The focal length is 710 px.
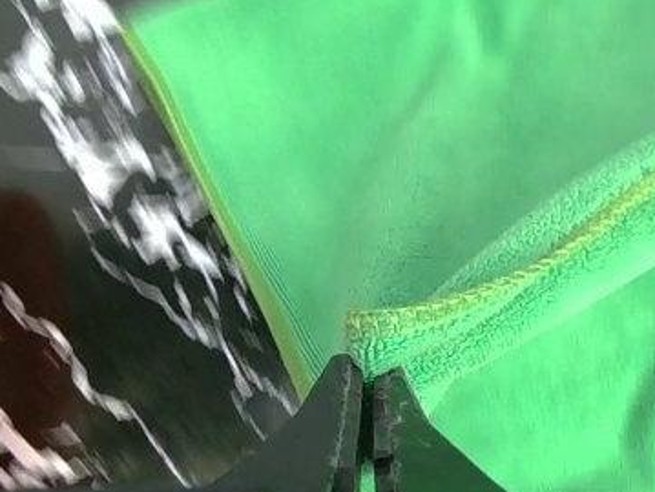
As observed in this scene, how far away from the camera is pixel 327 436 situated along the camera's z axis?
0.326 feet

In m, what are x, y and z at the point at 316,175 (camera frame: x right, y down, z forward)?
(-0.004, -0.029, 0.300)

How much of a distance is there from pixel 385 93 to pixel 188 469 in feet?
0.574

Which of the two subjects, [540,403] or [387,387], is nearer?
[387,387]

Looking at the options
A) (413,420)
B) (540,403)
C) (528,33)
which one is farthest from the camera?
(528,33)

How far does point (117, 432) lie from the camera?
0.281 meters

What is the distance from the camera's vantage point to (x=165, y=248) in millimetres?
292

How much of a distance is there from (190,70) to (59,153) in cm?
6.3

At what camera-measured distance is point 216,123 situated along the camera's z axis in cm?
30.0

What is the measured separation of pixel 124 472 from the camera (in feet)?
0.916

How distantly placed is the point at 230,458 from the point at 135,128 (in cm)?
13.9

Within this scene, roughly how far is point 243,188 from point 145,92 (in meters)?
0.056

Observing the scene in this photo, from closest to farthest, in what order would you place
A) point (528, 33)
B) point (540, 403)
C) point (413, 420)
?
point (413, 420)
point (540, 403)
point (528, 33)

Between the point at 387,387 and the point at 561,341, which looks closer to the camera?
the point at 387,387

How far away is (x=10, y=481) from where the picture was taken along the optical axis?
0.276 metres

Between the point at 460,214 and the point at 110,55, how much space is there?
158 mm

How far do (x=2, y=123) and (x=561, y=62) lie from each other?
9.24 inches

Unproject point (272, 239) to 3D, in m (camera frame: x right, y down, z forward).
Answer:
(-0.022, -0.002, 0.295)

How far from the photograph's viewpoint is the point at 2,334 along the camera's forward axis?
0.931 feet

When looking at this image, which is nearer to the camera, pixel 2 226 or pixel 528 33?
pixel 2 226

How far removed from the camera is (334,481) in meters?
0.083

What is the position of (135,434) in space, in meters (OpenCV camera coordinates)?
(-0.075, 0.075, 0.282)

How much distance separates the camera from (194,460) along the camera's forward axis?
281 mm
